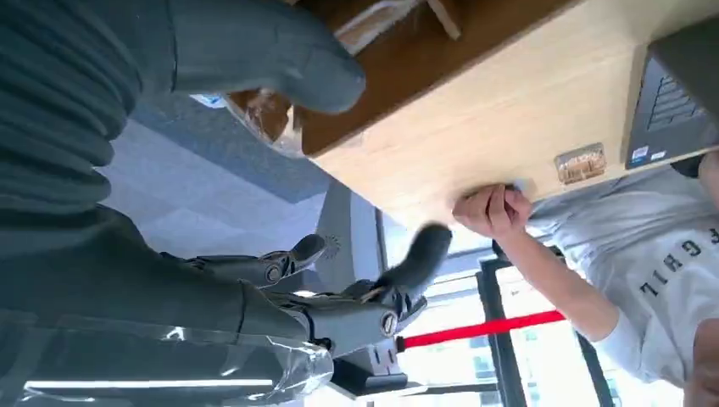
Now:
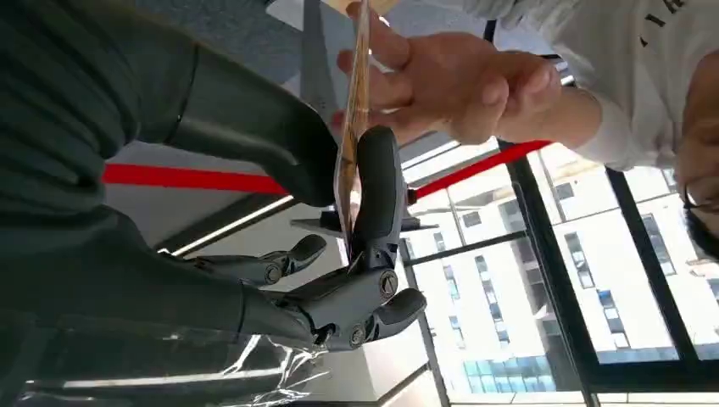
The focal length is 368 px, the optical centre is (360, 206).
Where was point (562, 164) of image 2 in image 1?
hidden
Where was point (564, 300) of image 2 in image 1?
out of view
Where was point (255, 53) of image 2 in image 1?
[279, 176]
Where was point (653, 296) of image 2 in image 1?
out of view
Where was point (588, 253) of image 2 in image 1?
out of view
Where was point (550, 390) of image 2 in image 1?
out of view
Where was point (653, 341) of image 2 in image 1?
out of view
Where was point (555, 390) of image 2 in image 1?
out of view
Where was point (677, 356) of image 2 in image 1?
out of view
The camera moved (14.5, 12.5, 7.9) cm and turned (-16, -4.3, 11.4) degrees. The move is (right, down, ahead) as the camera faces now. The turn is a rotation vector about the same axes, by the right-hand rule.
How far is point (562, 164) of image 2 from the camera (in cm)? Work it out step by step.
Match in image 1: hidden, so can't triangulate
Depth by eye ≈ 304.6 cm
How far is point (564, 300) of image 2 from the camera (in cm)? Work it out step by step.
Match in image 1: out of view, so can't triangulate
Depth by eye ≈ 297.8 cm
